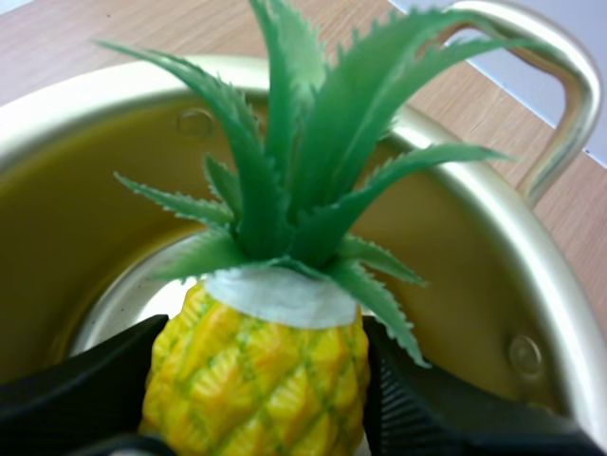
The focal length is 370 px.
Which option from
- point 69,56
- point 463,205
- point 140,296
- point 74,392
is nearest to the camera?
point 74,392

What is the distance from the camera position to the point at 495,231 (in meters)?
0.090

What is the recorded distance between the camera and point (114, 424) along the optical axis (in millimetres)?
84

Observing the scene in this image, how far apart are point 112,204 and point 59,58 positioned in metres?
0.115

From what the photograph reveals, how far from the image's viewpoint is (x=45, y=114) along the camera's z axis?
0.277 ft

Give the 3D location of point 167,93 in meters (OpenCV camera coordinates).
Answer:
(-0.035, -0.035, 0.093)

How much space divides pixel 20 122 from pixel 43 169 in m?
0.011

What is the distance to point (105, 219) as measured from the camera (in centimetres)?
11.4

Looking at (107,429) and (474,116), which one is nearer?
(107,429)

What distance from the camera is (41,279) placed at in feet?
0.351

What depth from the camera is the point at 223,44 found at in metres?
0.191

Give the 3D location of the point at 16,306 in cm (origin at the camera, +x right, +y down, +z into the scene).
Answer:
(-8.2, 2.1, 10.3)

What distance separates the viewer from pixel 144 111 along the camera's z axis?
0.306 ft

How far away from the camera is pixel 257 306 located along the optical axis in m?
0.080

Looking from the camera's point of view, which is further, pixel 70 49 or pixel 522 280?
pixel 70 49

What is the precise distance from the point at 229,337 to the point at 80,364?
0.111 feet

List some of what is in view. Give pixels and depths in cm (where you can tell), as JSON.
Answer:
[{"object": "pot", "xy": [85, 199], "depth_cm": 10.2}, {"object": "pineapple", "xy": [256, 375]}]
